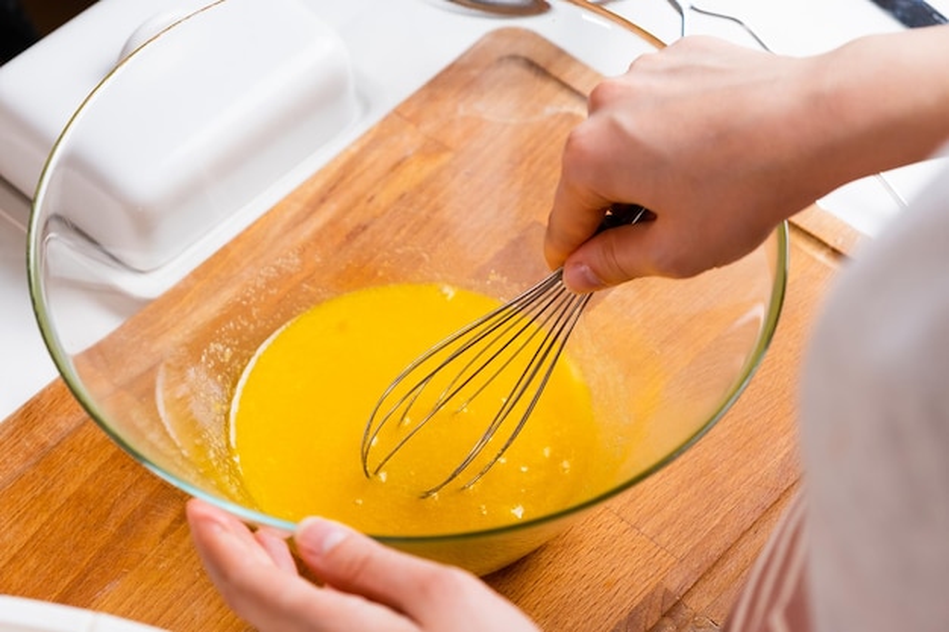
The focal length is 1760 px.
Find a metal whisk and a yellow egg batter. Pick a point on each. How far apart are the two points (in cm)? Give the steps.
Metal whisk: at (479, 369), depth ≈ 66.7 cm
Yellow egg batter: at (337, 408), depth ≈ 69.4 cm
Difference across the image ≈ 5.9 cm
Depth difference = 69.4 - 66.7 = 2.7 cm
Total distance = √(difference across the image² + depth difference²) = √(5.9² + 2.7²) = 6.5 cm
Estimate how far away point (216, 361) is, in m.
0.708
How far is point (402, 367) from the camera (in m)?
0.713
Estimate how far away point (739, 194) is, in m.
0.554
